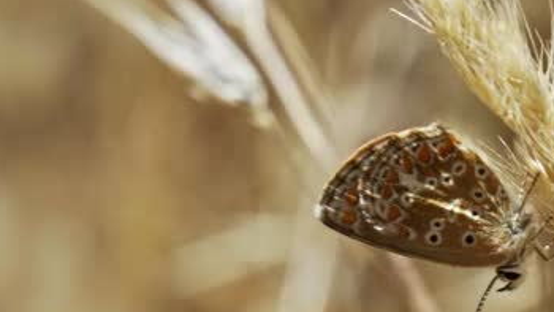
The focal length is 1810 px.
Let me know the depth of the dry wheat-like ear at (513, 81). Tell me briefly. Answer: Depth: 4.6 inches.
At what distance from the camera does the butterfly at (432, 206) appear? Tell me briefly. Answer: Approximately 4.5 inches.
